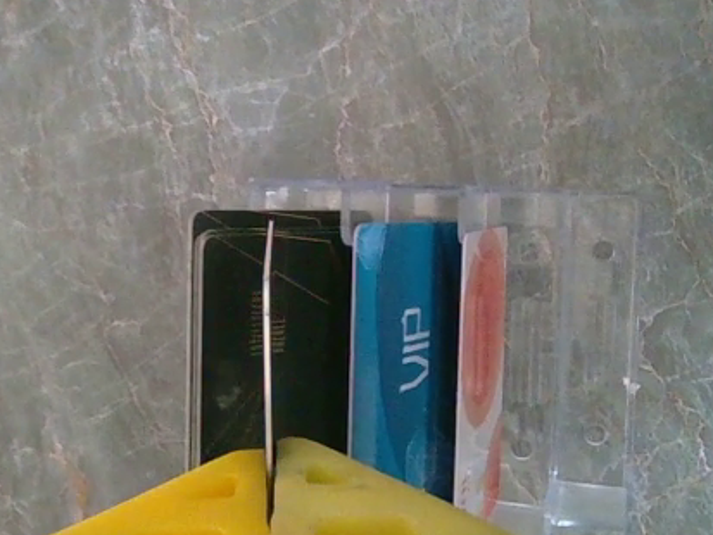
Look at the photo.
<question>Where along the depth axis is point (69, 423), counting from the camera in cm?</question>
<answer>27.6 cm</answer>
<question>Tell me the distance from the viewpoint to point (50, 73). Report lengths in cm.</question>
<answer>26.4 cm</answer>
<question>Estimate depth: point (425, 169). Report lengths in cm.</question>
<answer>24.2 cm</answer>
